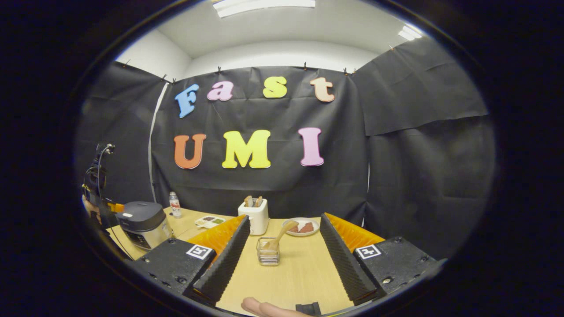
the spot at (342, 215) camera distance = 37.6 inches.
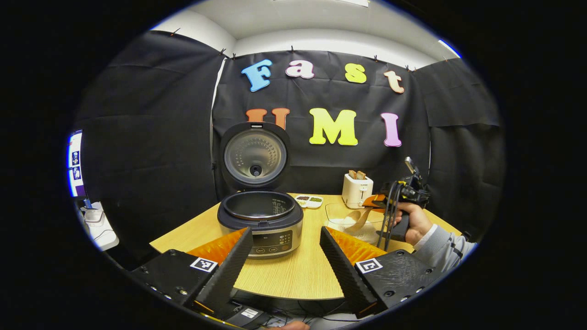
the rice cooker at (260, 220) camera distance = 11.8 inches.
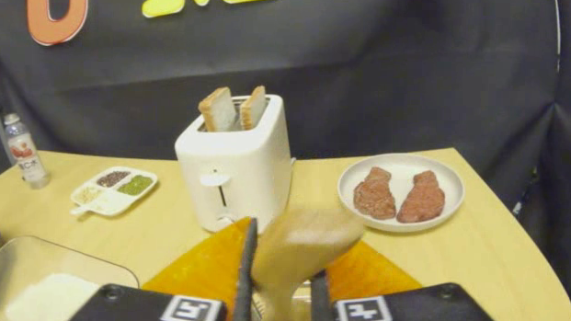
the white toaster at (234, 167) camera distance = 13.9 inches.
